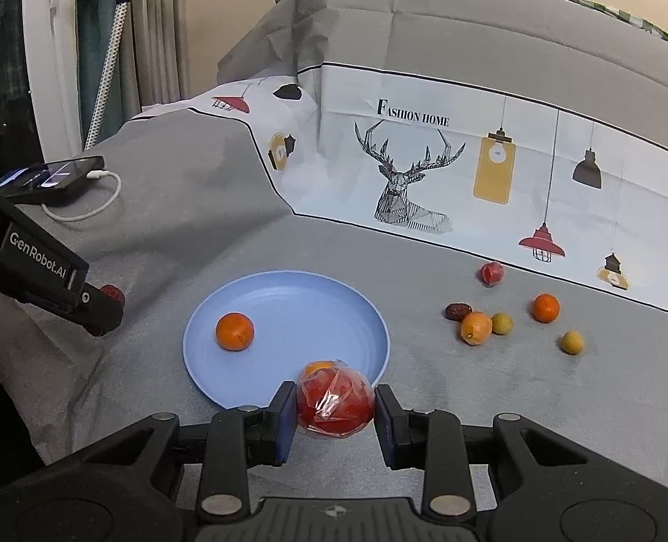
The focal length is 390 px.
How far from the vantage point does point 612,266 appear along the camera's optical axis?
20.65 inches

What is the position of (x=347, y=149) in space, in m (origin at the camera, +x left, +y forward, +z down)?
(-0.024, 0.667, -0.217)

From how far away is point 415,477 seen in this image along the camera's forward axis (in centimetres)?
27.4

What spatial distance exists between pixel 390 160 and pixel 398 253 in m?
0.205

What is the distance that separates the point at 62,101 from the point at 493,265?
1140 millimetres

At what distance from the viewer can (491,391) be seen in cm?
34.8

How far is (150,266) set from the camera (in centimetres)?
37.0

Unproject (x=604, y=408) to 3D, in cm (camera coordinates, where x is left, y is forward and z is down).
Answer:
(-28.9, 32.0, 14.0)

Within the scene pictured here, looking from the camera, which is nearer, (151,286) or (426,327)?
(151,286)

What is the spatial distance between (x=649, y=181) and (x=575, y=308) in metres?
0.320

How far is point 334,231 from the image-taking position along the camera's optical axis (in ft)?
1.879

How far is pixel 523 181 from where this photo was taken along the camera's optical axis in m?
0.582

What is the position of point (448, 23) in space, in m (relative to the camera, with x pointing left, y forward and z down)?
(-0.200, 0.568, -0.446)

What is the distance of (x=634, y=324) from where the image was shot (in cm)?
43.0

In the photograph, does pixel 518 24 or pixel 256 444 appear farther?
pixel 518 24

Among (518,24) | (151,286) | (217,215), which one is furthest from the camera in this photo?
(518,24)

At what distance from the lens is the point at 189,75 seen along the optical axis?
3.267 ft

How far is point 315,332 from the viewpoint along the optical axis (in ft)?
1.309

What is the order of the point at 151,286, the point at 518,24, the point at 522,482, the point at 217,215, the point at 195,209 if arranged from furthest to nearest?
1. the point at 518,24
2. the point at 217,215
3. the point at 195,209
4. the point at 151,286
5. the point at 522,482

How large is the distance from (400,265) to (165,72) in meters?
0.846

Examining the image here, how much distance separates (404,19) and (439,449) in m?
0.721

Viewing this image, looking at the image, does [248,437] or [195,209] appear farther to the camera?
[195,209]

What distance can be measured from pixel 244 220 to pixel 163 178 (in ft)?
0.459
